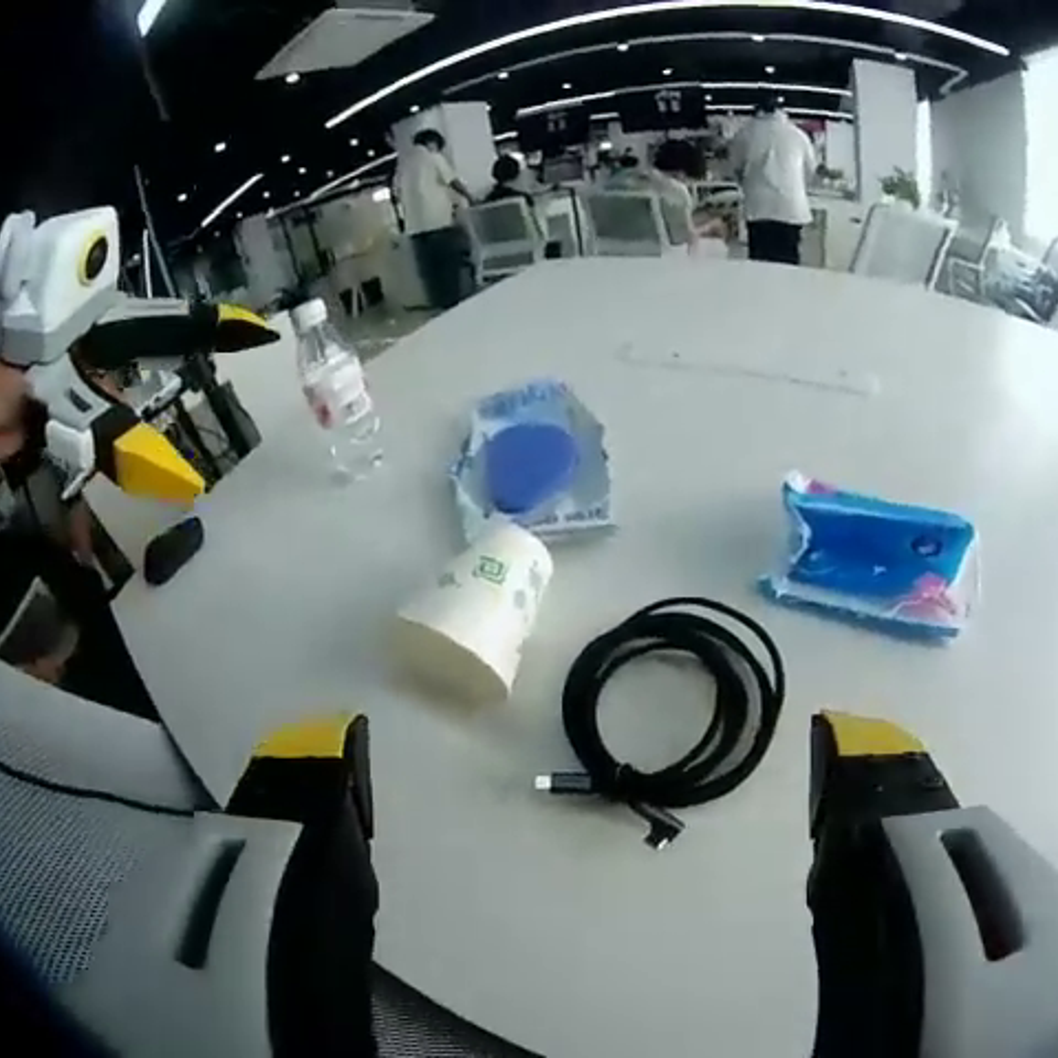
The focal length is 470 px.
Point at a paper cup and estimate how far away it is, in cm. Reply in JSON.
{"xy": [461, 633], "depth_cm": 20.3}
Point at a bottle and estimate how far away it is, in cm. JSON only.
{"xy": [329, 364], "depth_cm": 34.3}
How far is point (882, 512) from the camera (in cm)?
23.7
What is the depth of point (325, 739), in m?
0.088
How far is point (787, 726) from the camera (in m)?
0.199
